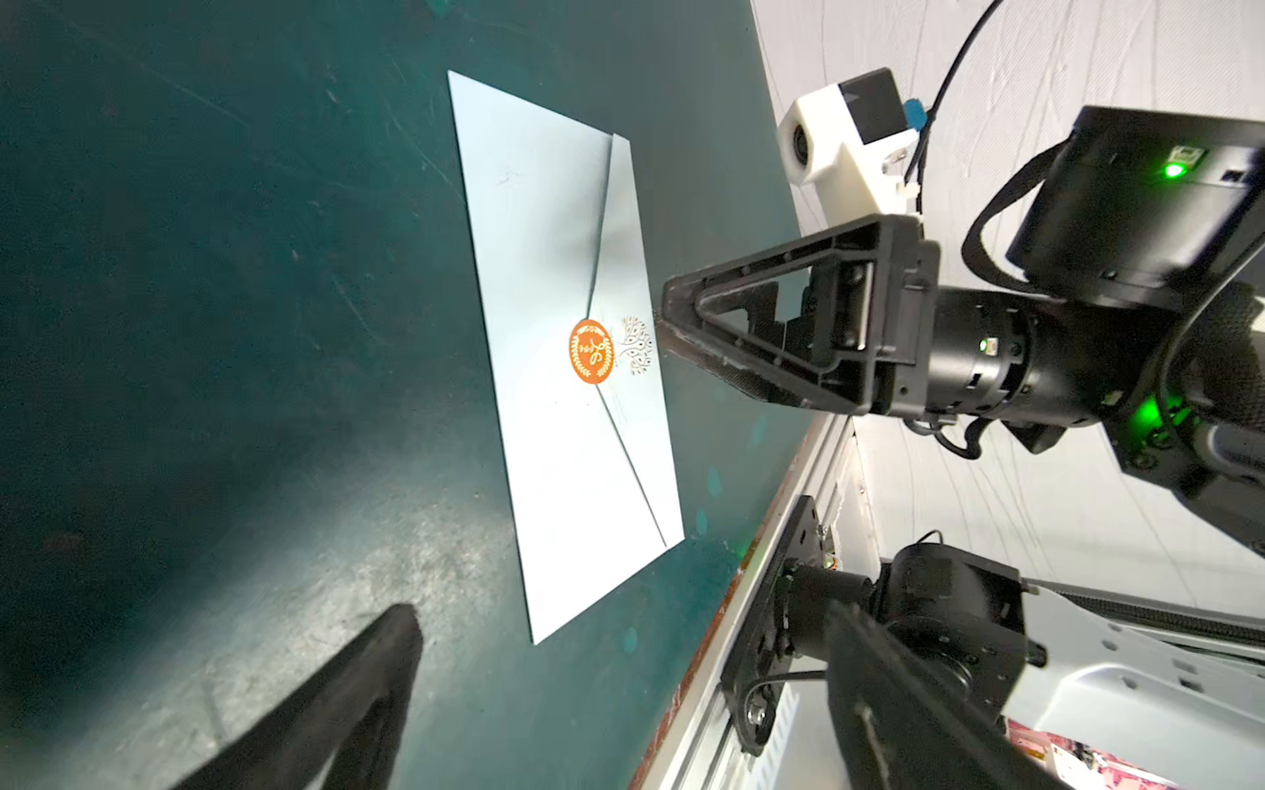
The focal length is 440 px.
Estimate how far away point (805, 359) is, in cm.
16.9
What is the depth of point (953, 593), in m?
0.277
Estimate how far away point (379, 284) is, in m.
0.145
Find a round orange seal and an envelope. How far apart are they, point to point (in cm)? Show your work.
Round orange seal: at (590, 338), depth ≈ 21.8 cm
Envelope: at (547, 171), depth ≈ 20.4 cm
Gap in the image plane ≈ 7.3 cm
Depth gap = 21.8 - 20.4 = 1.4 cm
Distance = √(gap in the image plane² + depth gap²) = √(7.3² + 1.4²) = 7.4 cm
